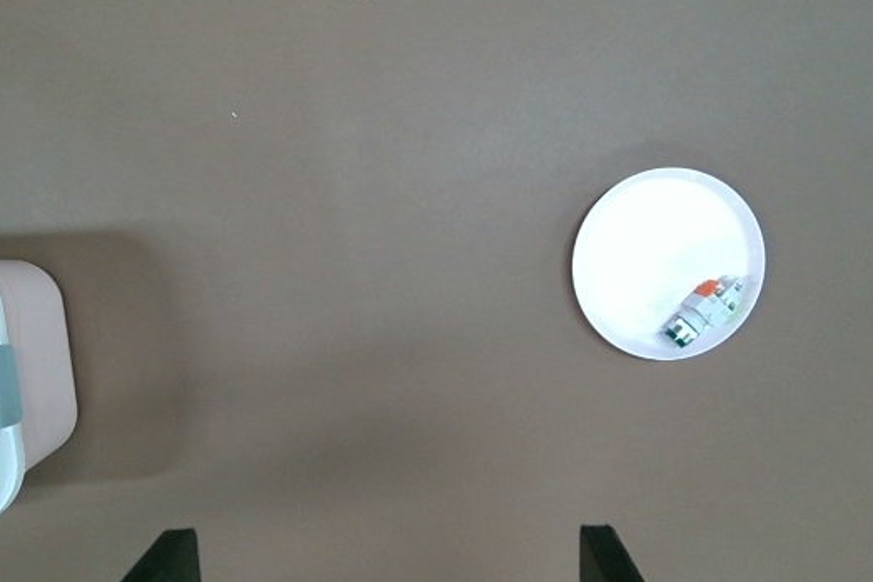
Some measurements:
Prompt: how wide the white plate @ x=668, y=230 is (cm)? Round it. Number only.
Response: 18

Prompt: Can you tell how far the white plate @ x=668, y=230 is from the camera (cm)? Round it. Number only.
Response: 63

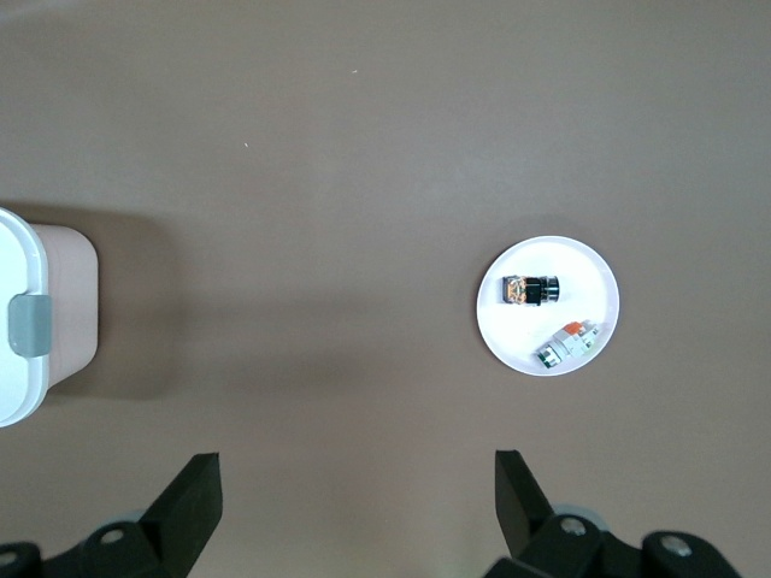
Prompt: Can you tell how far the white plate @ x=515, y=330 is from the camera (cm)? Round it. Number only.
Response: 62

